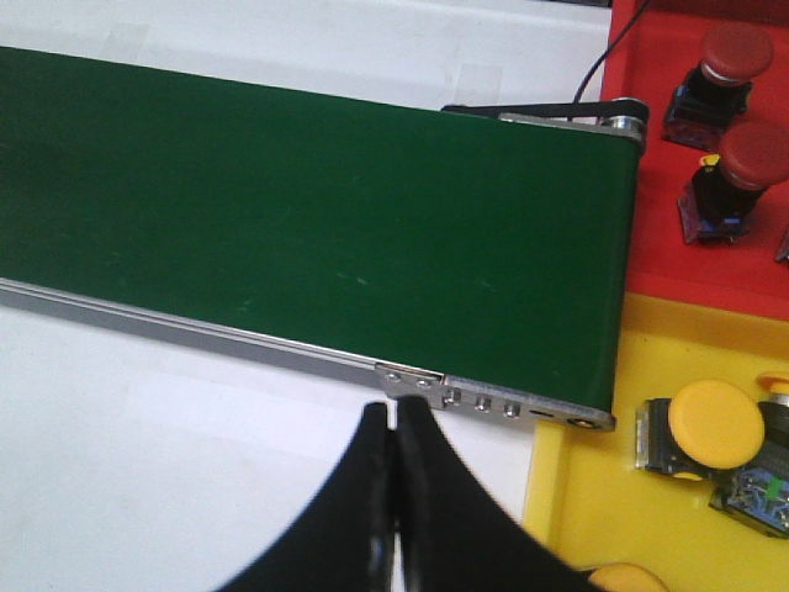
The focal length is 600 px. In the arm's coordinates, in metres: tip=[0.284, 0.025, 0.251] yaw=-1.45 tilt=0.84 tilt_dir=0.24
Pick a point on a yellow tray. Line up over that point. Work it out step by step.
Yellow tray: pixel (598, 511)
Going straight down, the gripper lands at: (453, 526)
Error right in the image ~ 0.073 m
Error up in the image ~ 0.011 m
Image right, in the arm's axes = (cos(yaw), sin(yaw)) = (cos(-1.45), sin(-1.45)) = (0.121, -0.993)
Image up, in the arm's axes = (-sin(yaw), cos(yaw)) = (0.993, 0.121)
Move = error right * image right + error up * image up = 0.073 * (0.121, -0.993) + 0.011 * (0.993, 0.121) = (0.020, -0.071) m
Goal = tip + move = (0.284, 0.025) + (0.020, -0.071) = (0.304, -0.046) m
Distance to move = sqrt(0.020**2 + (-0.071)**2) = 0.074 m
Lined up before moving (within 0.02 m)? 0.074 >= 0.02, so no
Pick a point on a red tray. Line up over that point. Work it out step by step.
Red tray: pixel (741, 278)
Going straight down, the gripper lands at: (453, 526)
Error right in the image ~ 0.176 m
Error up in the image ~ 0.137 m
Image right, in the arm's axes = (cos(yaw), sin(yaw)) = (cos(-1.45), sin(-1.45)) = (0.121, -0.993)
Image up, in the arm's axes = (-sin(yaw), cos(yaw)) = (0.993, 0.121)
Move = error right * image right + error up * image up = 0.176 * (0.121, -0.993) + 0.137 * (0.993, 0.121) = (0.157, -0.158) m
Goal = tip + move = (0.284, 0.025) + (0.157, -0.158) = (0.441, -0.133) m
Distance to move = sqrt(0.157**2 + (-0.158)**2) = 0.223 m
Lined up before moving (within 0.02 m)? 0.223 >= 0.02, so no
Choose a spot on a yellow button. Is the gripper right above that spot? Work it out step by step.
Yellow button: pixel (716, 424)
Going straight down, the gripper lands at: (453, 526)
Error right in the image ~ 0.114 m
Error up in the image ~ 0.036 m
Image right, in the arm's axes = (cos(yaw), sin(yaw)) = (cos(-1.45), sin(-1.45)) = (0.121, -0.993)
Image up, in the arm's axes = (-sin(yaw), cos(yaw)) = (0.993, 0.121)
Move = error right * image right + error up * image up = 0.114 * (0.121, -0.993) + 0.036 * (0.993, 0.121) = (0.050, -0.109) m
Goal = tip + move = (0.284, 0.025) + (0.050, -0.109) = (0.334, -0.084) m
Distance to move = sqrt(0.050**2 + (-0.109)**2) = 0.120 m
Lined up (within 0.02 m)? 0.120 >= 0.02, so no
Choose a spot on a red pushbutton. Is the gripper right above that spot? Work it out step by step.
Red pushbutton: pixel (755, 147)
Going straight down, the gripper lands at: (453, 526)
Error right in the image ~ 0.163 m
Error up in the image ~ 0.169 m
Image right, in the arm's axes = (cos(yaw), sin(yaw)) = (cos(-1.45), sin(-1.45)) = (0.121, -0.993)
Image up, in the arm's axes = (-sin(yaw), cos(yaw)) = (0.993, 0.121)
Move = error right * image right + error up * image up = 0.163 * (0.121, -0.993) + 0.169 * (0.993, 0.121) = (0.188, -0.141) m
Goal = tip + move = (0.284, 0.025) + (0.188, -0.141) = (0.472, -0.116) m
Distance to move = sqrt(0.188**2 + (-0.141)**2) = 0.235 m
Lined up (within 0.02 m)? 0.235 >= 0.02, so no
